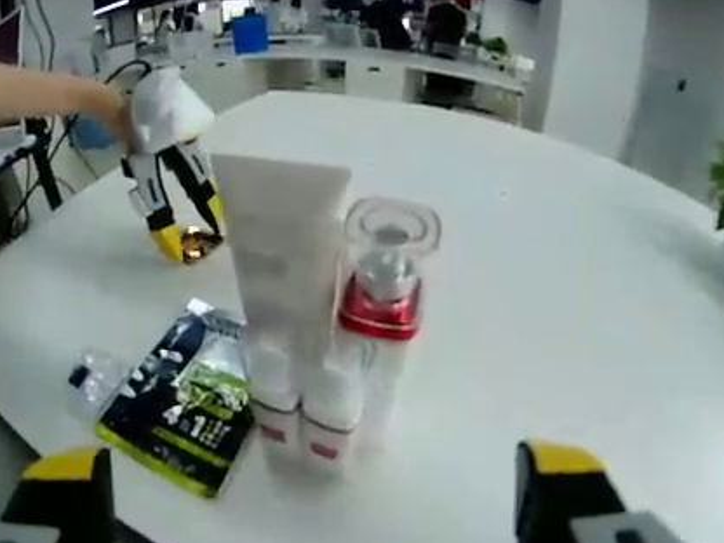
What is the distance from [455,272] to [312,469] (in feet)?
0.850

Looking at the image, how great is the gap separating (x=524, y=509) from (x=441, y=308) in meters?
0.271

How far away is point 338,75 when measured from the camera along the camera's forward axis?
3.606 meters

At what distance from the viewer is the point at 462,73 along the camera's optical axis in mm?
2063

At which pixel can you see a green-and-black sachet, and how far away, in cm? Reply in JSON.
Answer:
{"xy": [190, 401], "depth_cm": 23.6}

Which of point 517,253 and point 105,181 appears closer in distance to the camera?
point 517,253

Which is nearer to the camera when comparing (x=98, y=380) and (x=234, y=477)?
(x=234, y=477)

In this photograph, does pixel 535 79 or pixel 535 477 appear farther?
pixel 535 79

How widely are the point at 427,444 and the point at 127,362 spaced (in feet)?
0.820

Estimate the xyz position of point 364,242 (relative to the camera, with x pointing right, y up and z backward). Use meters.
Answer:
(0.001, 0.011, -0.141)

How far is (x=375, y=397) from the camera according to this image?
0.182m

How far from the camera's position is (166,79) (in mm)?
250

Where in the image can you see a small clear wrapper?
(93,380)

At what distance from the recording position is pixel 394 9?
3.691 meters

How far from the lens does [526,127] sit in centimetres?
255.8

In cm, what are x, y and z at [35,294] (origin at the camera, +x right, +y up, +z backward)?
(-37.9, -2.4, -30.1)

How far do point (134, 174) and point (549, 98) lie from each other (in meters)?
2.652

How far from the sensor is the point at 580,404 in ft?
0.866

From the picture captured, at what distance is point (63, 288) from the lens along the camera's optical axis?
1.034 ft
